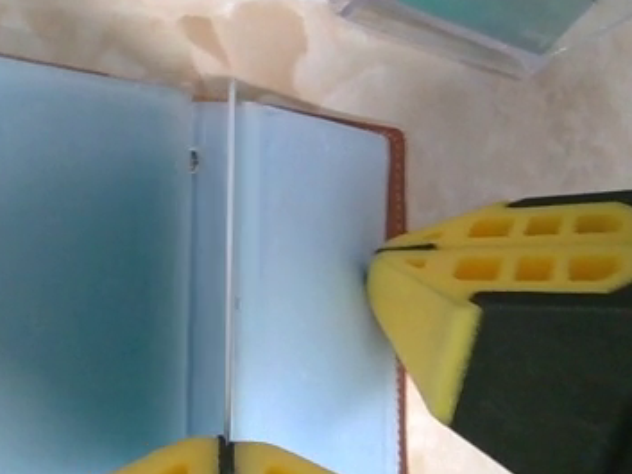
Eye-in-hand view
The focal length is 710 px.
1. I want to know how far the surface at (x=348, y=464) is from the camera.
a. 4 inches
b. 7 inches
b. 7 inches
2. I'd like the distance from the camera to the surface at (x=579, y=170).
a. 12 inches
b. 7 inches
a. 12 inches
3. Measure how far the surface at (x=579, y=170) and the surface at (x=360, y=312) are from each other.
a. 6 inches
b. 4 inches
a. 6 inches
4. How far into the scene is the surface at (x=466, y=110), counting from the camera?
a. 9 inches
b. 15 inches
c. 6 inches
a. 9 inches
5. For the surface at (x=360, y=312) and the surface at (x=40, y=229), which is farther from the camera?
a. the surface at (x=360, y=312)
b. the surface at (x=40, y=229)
a. the surface at (x=360, y=312)
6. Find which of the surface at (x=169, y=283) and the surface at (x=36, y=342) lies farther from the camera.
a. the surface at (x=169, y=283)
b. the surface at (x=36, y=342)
a. the surface at (x=169, y=283)
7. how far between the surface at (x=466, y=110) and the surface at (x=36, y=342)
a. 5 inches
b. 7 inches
b. 7 inches
